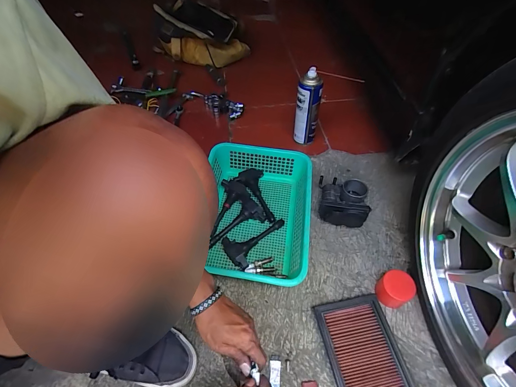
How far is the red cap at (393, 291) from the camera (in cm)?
60.3
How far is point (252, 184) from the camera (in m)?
0.73
